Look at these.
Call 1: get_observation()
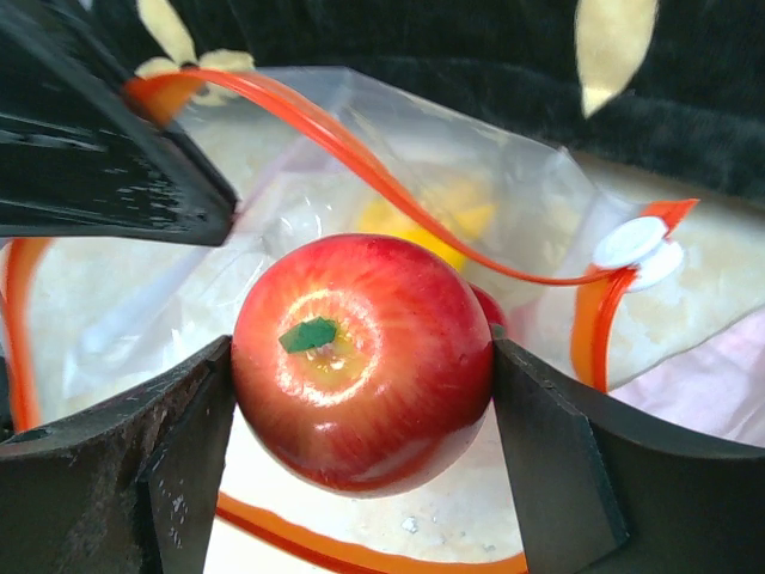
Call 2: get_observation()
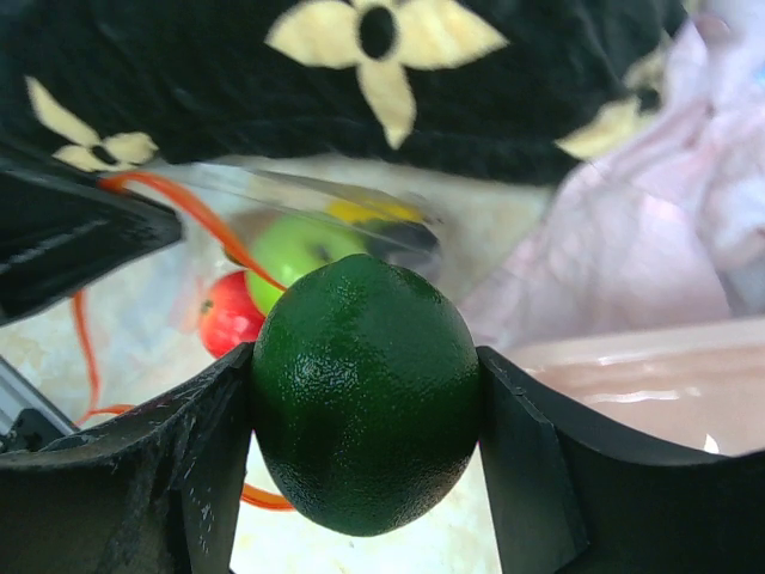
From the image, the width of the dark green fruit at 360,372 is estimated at 2.4 inches.
